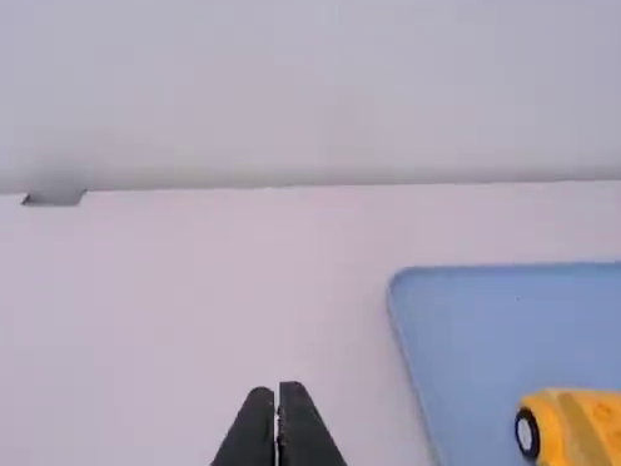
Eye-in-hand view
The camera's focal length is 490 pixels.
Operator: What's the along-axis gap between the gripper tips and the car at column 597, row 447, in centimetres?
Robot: roughly 9.5 centimetres
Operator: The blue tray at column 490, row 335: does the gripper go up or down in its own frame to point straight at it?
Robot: down
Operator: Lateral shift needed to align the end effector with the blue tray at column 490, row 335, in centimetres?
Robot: right by 16.6 centimetres
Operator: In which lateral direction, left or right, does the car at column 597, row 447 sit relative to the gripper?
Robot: right
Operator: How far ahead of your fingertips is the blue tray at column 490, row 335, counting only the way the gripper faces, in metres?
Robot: roughly 0.239 metres
